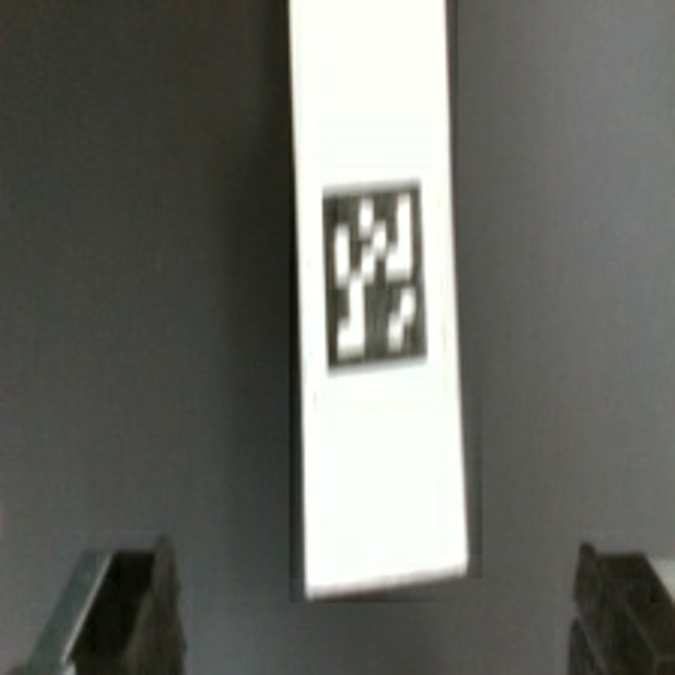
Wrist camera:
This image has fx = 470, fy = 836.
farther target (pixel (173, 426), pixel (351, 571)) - pixel (173, 426)
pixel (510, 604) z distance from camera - 5 in
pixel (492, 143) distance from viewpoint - 5 in
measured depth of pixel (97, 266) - 5 in
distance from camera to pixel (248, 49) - 5 in
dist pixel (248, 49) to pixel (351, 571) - 3 in
